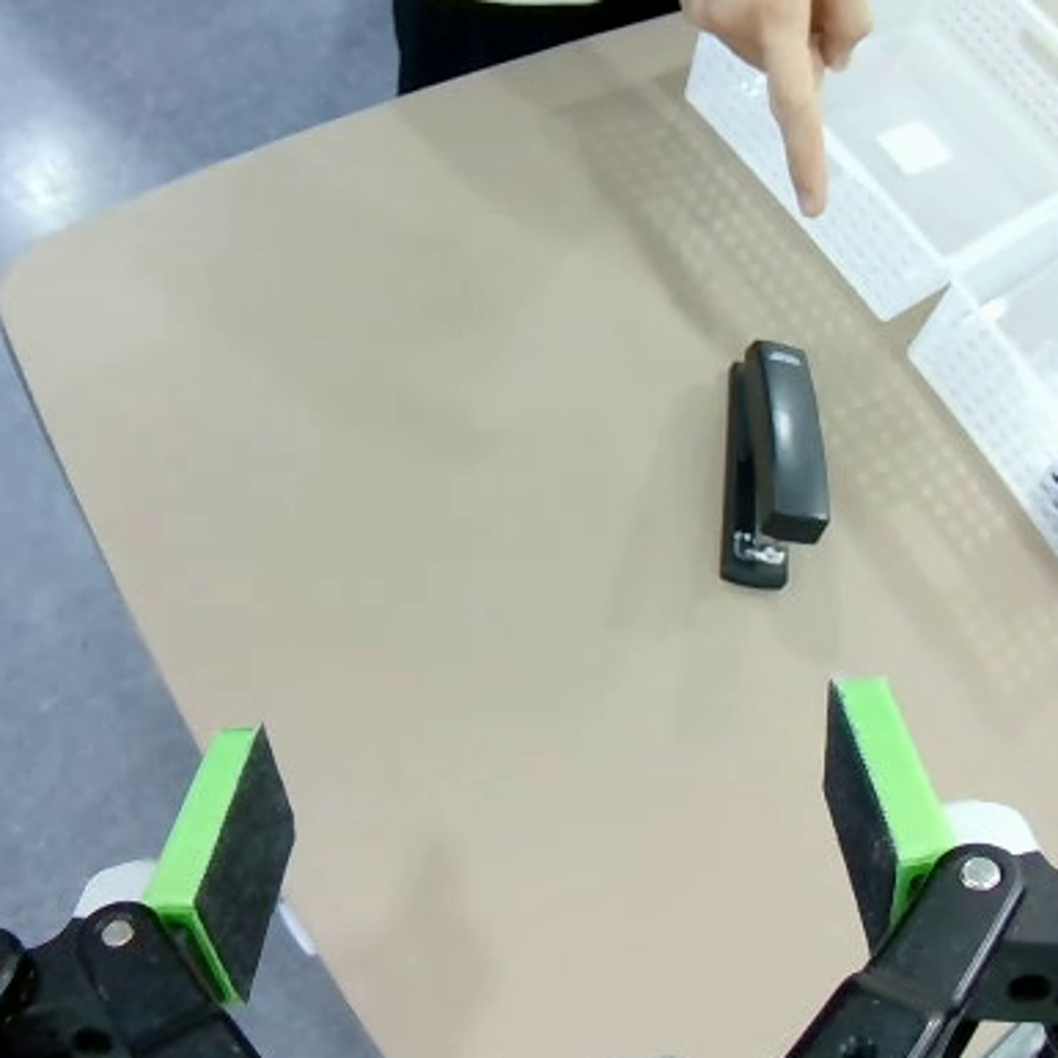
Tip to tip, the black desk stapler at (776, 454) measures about 11.7 centimetres.
